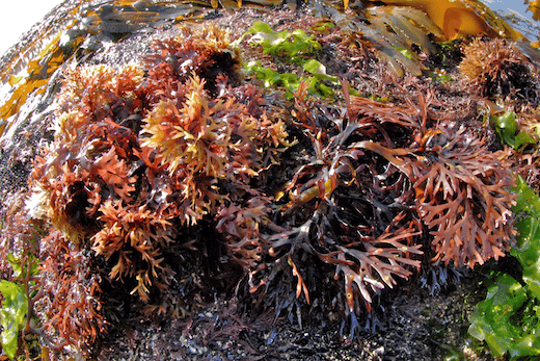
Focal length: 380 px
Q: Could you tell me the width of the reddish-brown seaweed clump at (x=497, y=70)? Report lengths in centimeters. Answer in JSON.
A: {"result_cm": 7.5}
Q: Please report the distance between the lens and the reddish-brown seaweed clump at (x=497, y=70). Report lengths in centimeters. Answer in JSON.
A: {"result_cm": 34.4}
